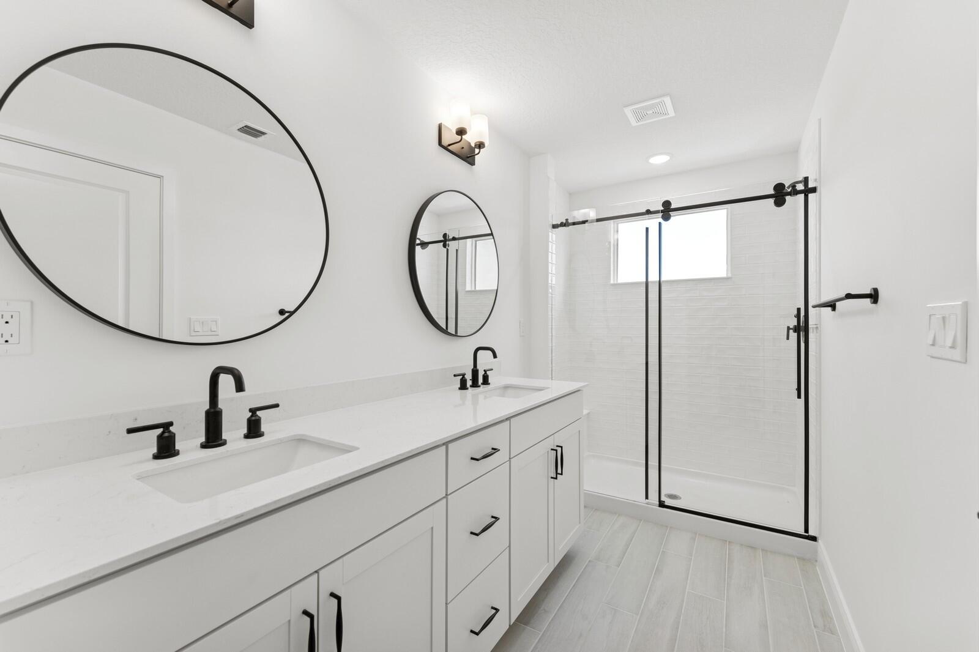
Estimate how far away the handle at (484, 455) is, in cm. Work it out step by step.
Edges: (471, 460), (499, 448)
Real span: about 10.1 cm
Apparent span = sqrt((499 - 471)^2 + (460 - 448)^2) = 30 px
Focal length: about 380 px
Distance from the camera = focal length * real span / apparent span = 380 * 10.1 / 30 = 127.9 cm
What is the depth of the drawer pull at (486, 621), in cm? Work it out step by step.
Edges: (497, 607), (473, 634)
Real span: about 11.9 cm
Apparent span = sqrt((497 - 473)^2 + (634 - 607)^2) = 36 px
Distance from the camera = focal length * real span / apparent span = 380 * 11.9 / 36 = 125.6 cm
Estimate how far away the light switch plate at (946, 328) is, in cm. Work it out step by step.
Edges: (946, 303), (946, 360)
Real span: about 11.8 cm
Apparent span = 360 - 303 = 57 px
Distance from the camera = focal length * real span / apparent span = 380 * 11.8 / 57 = 78.7 cm
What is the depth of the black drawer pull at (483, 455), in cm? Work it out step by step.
Edges: (471, 460), (499, 448)
Real span: about 10.1 cm
Apparent span = sqrt((499 - 471)^2 + (460 - 448)^2) = 30 px
Distance from the camera = focal length * real span / apparent span = 380 * 10.1 / 30 = 127.9 cm
